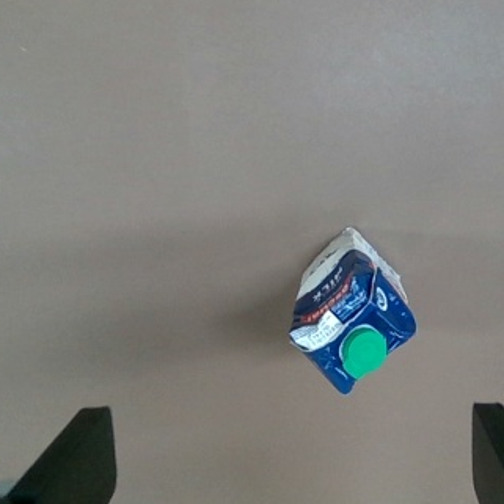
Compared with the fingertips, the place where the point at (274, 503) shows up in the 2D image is lower.
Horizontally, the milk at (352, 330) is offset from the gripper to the right.
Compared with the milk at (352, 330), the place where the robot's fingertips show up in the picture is lower.
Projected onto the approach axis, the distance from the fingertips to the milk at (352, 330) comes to 259 millimeters.
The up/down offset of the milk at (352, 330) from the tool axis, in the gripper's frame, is 67 millimeters down.
